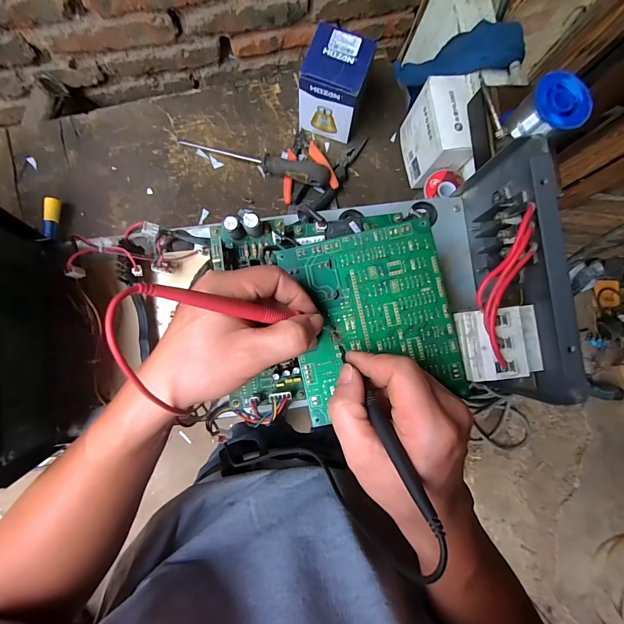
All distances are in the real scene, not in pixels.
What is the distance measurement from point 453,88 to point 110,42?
1.838ft

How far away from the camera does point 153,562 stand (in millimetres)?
299

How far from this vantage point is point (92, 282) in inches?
12.61

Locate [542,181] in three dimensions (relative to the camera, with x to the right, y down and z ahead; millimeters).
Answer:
(163, -92, 241)

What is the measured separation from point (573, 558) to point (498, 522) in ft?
0.70

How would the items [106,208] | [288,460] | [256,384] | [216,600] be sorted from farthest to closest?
[106,208] > [288,460] > [256,384] > [216,600]

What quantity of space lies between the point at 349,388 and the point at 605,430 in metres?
1.39

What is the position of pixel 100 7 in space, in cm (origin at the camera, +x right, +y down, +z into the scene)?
(-31.7, -45.5, 51.0)

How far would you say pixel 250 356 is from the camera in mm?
203

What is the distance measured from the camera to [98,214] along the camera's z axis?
50.8 cm

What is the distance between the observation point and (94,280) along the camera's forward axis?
1.057ft

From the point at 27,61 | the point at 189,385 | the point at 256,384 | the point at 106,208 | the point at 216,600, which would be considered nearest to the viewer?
the point at 189,385

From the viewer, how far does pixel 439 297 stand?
27.0 centimetres

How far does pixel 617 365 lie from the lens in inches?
44.84

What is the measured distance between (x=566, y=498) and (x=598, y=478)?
0.404 ft

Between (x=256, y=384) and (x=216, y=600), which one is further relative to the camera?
(x=256, y=384)

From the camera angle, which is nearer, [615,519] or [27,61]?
[27,61]

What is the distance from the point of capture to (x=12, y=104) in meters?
0.63

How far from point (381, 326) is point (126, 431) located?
187 mm

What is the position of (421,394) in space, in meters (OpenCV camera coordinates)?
(0.063, 0.048, 0.196)

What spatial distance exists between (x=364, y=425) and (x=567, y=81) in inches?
15.77

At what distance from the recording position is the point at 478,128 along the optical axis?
0.43 meters

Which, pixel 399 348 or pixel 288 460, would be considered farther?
pixel 288 460
